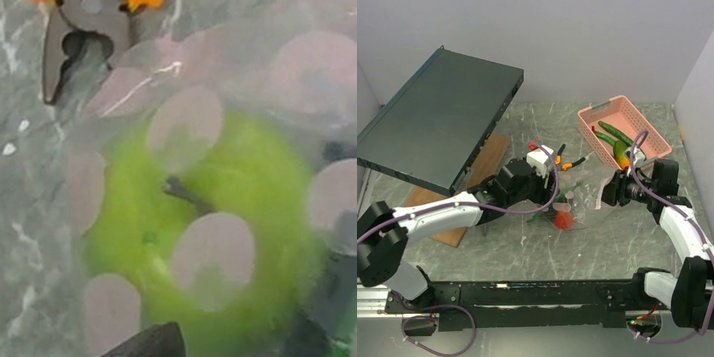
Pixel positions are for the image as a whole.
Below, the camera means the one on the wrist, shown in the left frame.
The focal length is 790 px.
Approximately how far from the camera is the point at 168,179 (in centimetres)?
23.5

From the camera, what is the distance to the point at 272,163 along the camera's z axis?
8.69 inches

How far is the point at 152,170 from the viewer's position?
0.24 meters

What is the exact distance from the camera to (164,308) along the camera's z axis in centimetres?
22.6

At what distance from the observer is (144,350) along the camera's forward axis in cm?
12.9

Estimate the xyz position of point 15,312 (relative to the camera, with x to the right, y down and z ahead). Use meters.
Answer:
(-0.055, 0.047, 0.292)

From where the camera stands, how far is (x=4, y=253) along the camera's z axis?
0.30 m

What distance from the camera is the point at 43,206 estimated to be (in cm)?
30.4

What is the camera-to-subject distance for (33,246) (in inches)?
11.79
